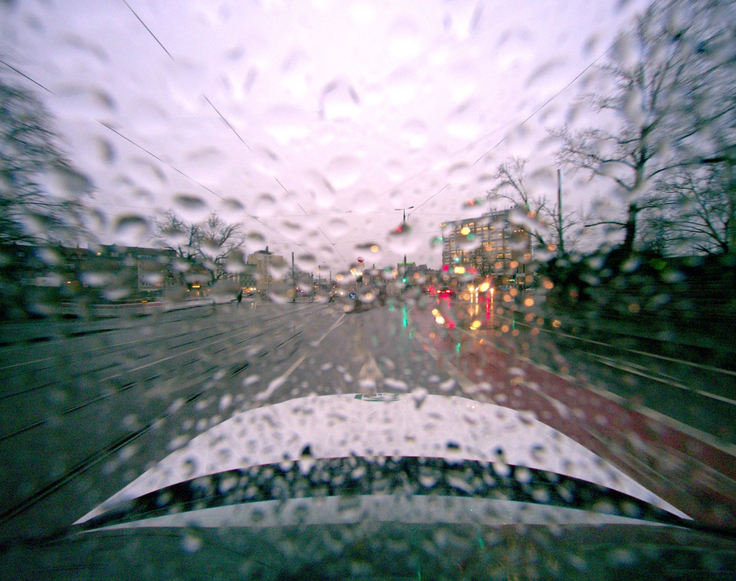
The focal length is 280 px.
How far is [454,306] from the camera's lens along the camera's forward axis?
44.6 meters

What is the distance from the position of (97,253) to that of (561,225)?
3949 cm

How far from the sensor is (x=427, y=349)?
739 cm

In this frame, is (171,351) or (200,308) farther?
(200,308)

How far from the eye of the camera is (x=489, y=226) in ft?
97.8

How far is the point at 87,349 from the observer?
22018 mm

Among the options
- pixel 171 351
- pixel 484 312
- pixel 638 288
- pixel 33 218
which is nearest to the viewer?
pixel 171 351

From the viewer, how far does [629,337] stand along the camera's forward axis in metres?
8.99

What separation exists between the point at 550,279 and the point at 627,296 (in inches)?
341

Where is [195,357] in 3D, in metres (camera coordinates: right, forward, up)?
(-4.35, 6.76, -1.67)

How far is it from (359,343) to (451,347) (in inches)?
461

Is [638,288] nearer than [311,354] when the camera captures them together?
No

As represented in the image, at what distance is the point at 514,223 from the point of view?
29103 millimetres

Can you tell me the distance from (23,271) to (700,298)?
38059 mm

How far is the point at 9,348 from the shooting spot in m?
9.84

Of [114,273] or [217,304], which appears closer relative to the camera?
[114,273]

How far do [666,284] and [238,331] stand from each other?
16.9 metres

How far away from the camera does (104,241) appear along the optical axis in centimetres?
2270

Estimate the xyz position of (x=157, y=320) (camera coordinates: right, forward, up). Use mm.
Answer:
(-19375, 24700, -2771)

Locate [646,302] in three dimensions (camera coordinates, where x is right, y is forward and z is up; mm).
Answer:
(11349, 11422, -569)

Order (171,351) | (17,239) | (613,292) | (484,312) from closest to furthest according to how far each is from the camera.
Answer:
(171,351)
(613,292)
(17,239)
(484,312)

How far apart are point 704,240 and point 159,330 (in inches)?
2439

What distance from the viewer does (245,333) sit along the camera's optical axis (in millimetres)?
10481
